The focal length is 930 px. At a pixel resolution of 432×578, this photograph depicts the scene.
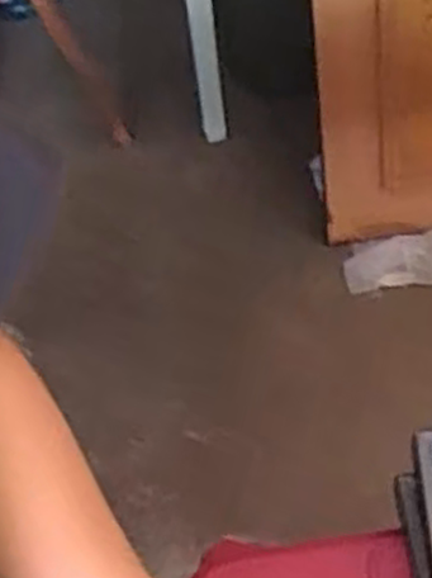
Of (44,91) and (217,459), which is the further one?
(44,91)

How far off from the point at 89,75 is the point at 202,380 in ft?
2.534

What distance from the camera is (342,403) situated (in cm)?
163.8

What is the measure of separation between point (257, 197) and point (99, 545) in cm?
149.1

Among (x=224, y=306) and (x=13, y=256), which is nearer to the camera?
(x=224, y=306)

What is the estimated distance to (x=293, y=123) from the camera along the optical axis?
6.440 ft

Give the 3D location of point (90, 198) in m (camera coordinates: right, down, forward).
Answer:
(-0.264, -0.193, 1.987)

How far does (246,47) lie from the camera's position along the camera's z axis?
190.9cm

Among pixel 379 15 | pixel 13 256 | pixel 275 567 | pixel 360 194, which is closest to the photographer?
pixel 275 567

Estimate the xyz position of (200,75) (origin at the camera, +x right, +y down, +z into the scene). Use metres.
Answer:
(-0.033, -0.460, 1.984)

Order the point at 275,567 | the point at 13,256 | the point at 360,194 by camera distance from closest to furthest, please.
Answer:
the point at 275,567, the point at 360,194, the point at 13,256

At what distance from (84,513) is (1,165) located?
5.437 feet

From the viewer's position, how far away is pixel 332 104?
5.582 feet

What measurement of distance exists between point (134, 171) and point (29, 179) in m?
0.223

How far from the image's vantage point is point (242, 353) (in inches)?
67.14

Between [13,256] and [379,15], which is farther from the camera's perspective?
[13,256]

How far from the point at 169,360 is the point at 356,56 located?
64.9cm

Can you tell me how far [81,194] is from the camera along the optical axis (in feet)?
6.514

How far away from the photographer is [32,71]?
205.9 cm

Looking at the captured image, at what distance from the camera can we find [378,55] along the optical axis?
5.319 ft

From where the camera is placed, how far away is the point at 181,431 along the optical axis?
64.04 inches

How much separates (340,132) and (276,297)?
1.095ft

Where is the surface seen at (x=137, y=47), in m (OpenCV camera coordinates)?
(-0.193, -0.590, 2.257)
